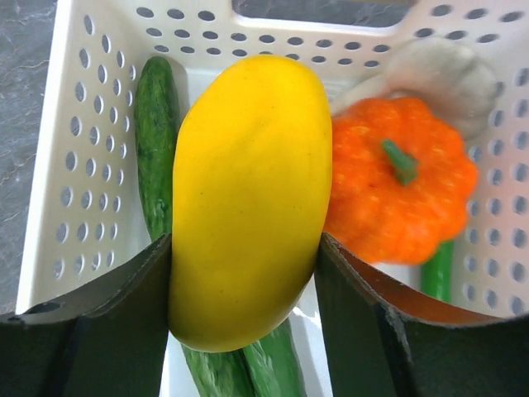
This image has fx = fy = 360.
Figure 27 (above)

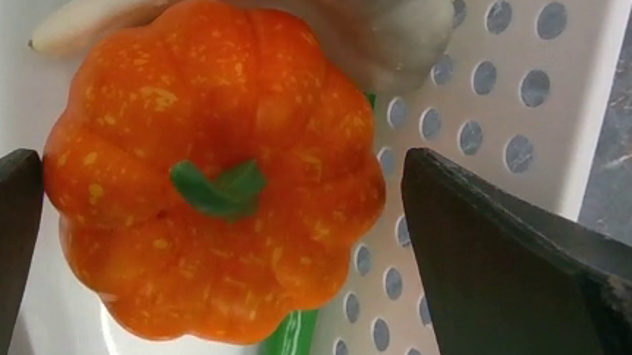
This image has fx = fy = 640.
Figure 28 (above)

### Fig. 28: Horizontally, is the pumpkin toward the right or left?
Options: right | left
left

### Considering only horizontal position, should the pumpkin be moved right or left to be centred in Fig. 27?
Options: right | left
left

